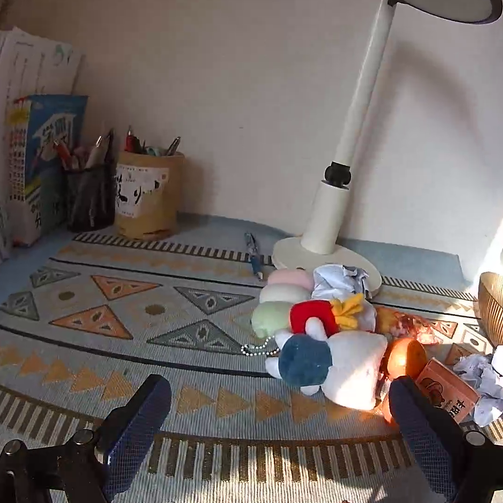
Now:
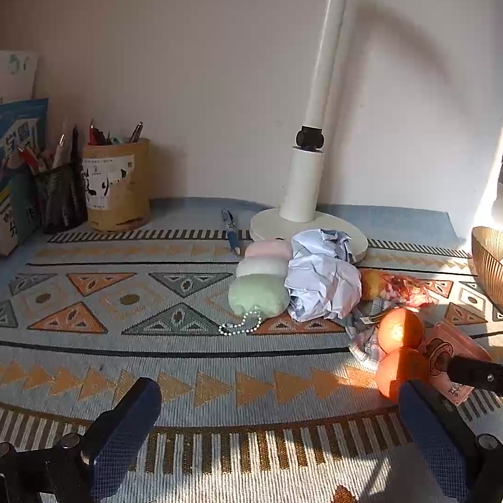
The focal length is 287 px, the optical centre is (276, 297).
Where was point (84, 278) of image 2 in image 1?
[109, 282]
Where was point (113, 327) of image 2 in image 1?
[138, 334]
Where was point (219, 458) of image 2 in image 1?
[237, 467]
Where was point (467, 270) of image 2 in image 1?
[472, 313]
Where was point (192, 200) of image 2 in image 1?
[218, 219]
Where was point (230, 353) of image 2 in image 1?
[251, 372]
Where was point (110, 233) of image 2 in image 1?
[136, 240]
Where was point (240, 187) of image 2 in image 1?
[264, 212]
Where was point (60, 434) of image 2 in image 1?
[80, 431]
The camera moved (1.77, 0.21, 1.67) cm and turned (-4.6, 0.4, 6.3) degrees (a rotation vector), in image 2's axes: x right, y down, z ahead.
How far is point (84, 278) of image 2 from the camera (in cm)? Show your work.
In image 1: (109, 282)
Lens distortion: too large to triangulate
Depth by eye ≈ 24.7 cm
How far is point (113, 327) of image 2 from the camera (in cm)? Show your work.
In image 1: (138, 334)
Lens distortion: too large to triangulate
Depth by eye ≈ 20.3 cm
